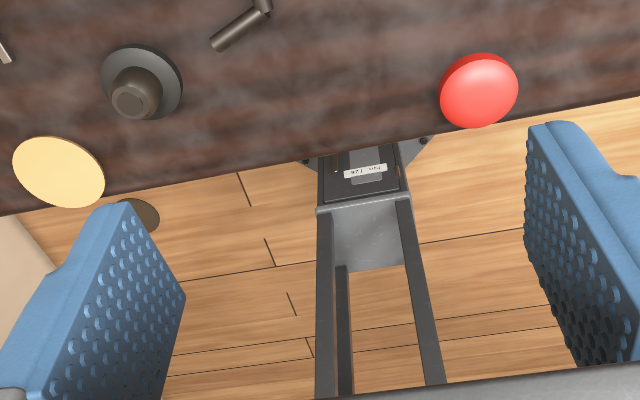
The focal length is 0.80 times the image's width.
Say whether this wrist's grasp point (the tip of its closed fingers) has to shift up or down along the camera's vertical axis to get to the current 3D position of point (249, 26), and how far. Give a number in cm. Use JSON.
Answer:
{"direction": "up", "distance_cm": 15.0}

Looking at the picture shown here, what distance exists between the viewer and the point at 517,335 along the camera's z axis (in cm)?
187.7

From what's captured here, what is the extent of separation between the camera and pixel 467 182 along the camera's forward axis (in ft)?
4.69

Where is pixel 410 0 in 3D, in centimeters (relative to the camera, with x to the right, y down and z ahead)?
(7.5, -16.6, 42.8)

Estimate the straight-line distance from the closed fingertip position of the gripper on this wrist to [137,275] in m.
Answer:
0.05

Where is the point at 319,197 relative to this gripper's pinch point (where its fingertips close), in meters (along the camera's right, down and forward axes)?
(-0.004, -0.010, 0.795)

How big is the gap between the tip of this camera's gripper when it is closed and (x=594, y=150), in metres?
0.06

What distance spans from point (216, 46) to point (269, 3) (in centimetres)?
5.9

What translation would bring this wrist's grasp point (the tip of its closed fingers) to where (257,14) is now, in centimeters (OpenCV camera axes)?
(-5.5, -15.8, 28.9)

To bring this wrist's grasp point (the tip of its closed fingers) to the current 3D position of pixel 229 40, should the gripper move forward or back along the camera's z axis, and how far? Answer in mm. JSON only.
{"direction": "forward", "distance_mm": 303}

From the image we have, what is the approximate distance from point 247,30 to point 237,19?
12 mm

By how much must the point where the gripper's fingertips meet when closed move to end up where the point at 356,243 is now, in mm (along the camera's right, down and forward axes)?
(64, 74, 810)

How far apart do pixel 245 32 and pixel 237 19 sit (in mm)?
12

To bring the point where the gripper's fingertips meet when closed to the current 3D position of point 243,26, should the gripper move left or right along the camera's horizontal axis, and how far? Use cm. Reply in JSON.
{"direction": "left", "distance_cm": 6.7}

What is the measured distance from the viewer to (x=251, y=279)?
1.69 m

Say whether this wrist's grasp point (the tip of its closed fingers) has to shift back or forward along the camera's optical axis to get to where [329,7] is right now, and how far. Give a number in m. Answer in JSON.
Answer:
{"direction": "forward", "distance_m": 0.300}

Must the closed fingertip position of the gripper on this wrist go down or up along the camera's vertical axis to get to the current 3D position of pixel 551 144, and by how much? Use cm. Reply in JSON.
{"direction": "up", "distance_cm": 1.7}

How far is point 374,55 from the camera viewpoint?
45.8 centimetres

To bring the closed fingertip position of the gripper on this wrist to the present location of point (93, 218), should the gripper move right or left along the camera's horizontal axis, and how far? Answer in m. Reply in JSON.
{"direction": "left", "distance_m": 0.057}

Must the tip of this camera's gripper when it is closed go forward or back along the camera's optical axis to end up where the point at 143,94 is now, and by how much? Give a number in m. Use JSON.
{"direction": "forward", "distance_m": 0.306}
